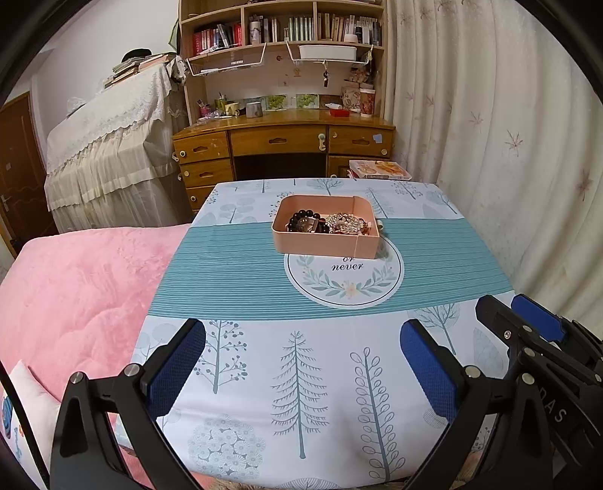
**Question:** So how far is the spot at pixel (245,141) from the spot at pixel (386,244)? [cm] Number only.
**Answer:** 96.6

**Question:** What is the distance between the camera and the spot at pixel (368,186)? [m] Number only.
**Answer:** 0.592

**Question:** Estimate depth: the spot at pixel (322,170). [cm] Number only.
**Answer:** 128.7

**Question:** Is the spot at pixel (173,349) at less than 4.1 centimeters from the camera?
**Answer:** No.

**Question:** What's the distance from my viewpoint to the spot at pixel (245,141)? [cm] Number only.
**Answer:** 106.0

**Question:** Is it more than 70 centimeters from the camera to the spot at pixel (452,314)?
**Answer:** No.

